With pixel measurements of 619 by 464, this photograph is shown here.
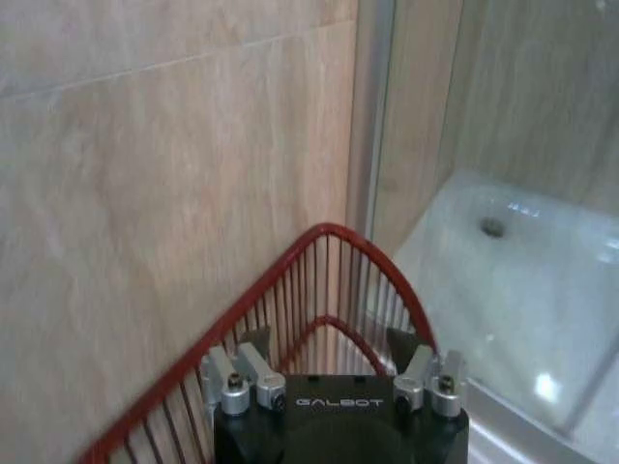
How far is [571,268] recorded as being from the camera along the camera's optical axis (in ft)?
1.321

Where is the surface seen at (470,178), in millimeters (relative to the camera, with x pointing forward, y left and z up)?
(440, -219, 61)

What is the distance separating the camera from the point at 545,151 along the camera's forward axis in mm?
379

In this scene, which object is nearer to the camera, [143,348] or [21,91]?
[21,91]

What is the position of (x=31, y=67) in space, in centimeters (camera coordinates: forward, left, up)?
(17.9, 16.2, 7.2)

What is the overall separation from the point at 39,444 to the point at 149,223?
0.149m

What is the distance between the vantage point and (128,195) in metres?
0.240

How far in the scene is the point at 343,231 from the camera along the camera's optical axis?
1.447 ft

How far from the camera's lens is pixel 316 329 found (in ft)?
1.692

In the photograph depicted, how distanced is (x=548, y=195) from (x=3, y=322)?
53.5 cm

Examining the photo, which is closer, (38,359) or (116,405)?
(38,359)

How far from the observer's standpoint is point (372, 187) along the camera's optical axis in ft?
1.666

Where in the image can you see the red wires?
[330, 291]

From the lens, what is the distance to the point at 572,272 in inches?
15.92

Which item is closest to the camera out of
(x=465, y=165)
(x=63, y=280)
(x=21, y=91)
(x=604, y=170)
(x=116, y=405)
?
(x=21, y=91)

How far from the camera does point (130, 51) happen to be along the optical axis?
21.4 centimetres

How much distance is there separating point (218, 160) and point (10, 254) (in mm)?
155

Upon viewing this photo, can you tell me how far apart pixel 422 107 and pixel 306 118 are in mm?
177
